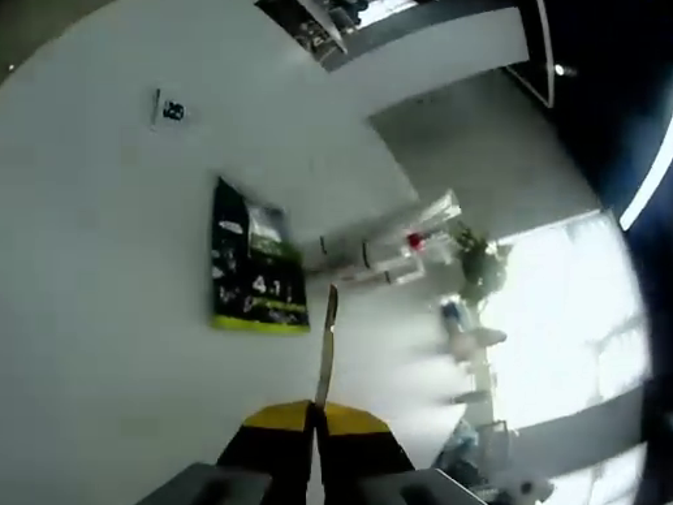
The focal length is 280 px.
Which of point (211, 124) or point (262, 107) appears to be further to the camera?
point (262, 107)

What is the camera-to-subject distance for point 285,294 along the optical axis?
27.3 cm

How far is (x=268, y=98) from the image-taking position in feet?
1.264

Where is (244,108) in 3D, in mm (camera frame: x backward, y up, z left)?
(-317, 194, 118)

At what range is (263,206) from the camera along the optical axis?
11.44 inches

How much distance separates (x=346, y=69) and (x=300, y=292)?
234.3 centimetres

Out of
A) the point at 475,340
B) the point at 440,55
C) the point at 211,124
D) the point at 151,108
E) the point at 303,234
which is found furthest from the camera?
the point at 440,55

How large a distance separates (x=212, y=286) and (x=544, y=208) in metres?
2.704

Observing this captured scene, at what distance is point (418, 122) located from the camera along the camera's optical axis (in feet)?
8.919

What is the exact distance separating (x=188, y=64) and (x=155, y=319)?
29.9 centimetres

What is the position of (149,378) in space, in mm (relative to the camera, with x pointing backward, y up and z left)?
(-130, -77, 117)

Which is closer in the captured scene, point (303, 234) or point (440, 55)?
point (303, 234)

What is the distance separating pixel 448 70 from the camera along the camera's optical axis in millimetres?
1956

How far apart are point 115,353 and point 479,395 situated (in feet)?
3.743

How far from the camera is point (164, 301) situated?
6.32 inches

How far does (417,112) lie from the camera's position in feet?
9.009

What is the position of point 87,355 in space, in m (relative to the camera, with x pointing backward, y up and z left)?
(-0.100, -0.056, 0.141)

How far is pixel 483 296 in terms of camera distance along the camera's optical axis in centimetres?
107.5

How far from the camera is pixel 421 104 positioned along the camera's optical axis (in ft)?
8.968

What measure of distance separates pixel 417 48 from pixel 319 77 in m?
1.800

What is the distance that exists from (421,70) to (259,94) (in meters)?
2.306

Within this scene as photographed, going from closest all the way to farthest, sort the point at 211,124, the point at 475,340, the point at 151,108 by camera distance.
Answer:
the point at 151,108, the point at 211,124, the point at 475,340

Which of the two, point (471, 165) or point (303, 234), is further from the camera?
point (471, 165)
